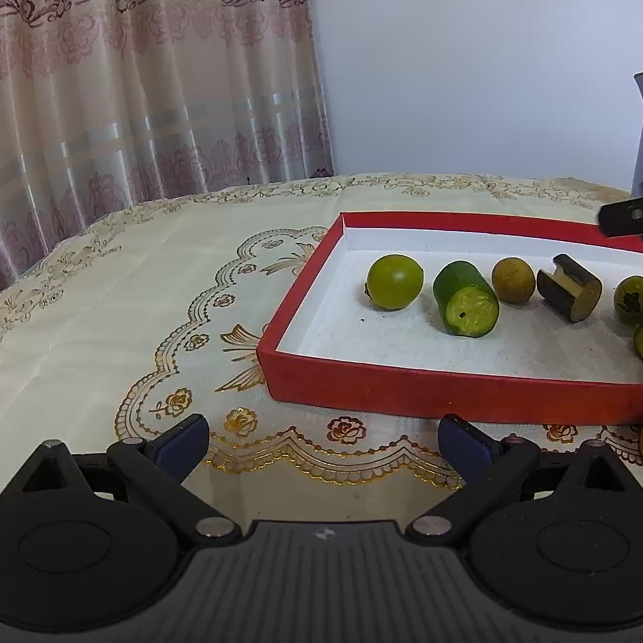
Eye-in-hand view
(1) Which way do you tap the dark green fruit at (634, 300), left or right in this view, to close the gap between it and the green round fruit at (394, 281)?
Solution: left
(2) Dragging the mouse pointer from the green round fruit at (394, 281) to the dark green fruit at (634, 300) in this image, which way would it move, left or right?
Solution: right
